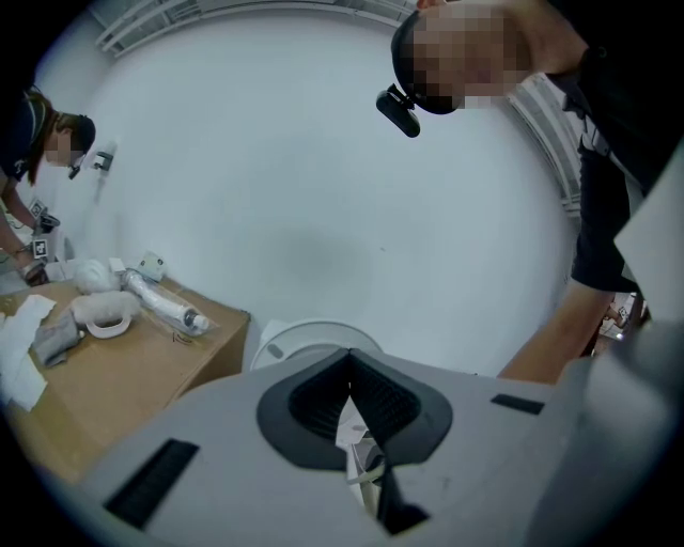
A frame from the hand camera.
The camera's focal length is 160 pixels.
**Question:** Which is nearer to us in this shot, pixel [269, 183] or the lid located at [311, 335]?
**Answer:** the lid located at [311, 335]

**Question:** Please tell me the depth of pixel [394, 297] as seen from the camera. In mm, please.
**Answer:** 609 millimetres

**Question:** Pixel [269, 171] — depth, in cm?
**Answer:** 48.3 centimetres

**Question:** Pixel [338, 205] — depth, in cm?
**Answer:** 53.5 centimetres

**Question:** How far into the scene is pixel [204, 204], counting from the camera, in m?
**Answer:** 0.456 metres

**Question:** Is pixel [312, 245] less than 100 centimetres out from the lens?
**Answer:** yes

